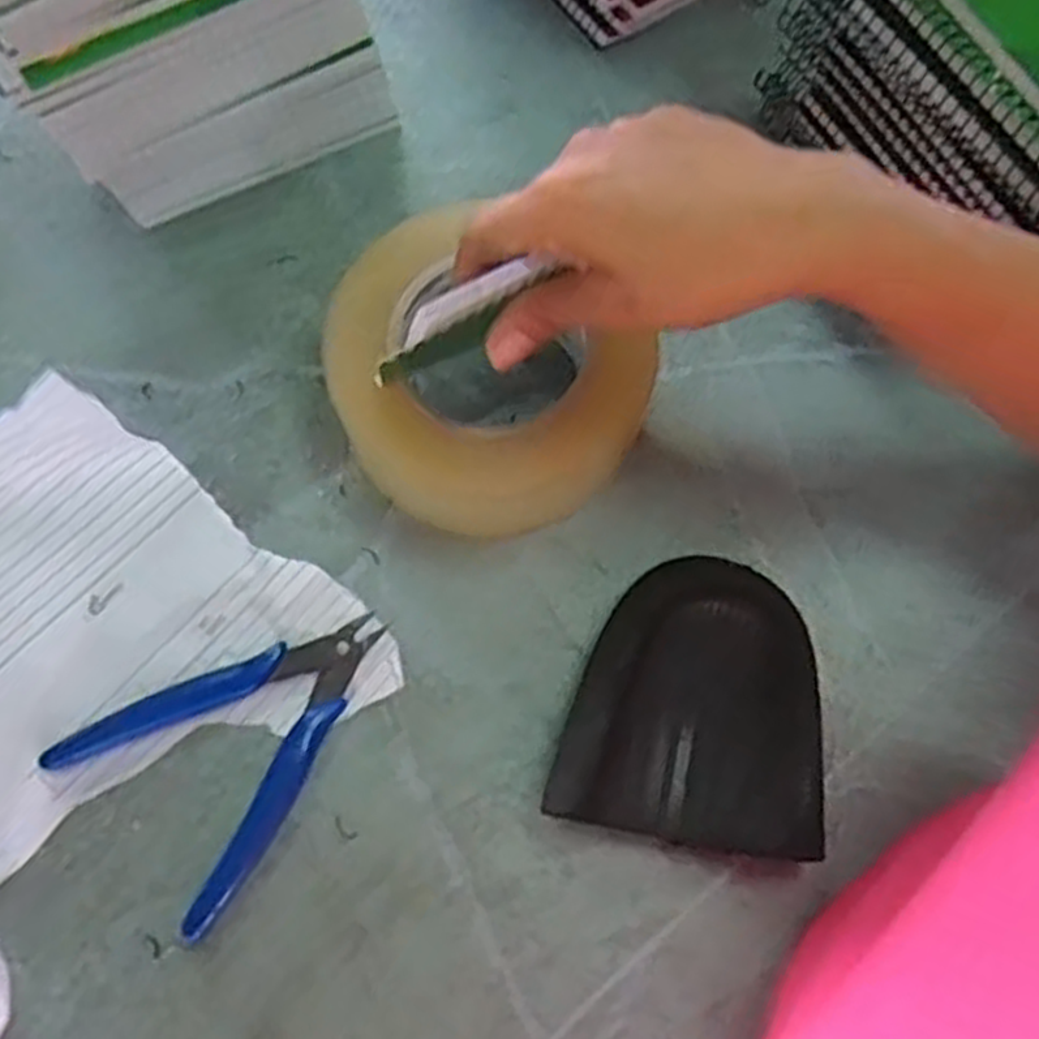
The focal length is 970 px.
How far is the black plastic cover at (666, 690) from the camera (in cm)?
37.2
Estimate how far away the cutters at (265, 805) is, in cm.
36.3
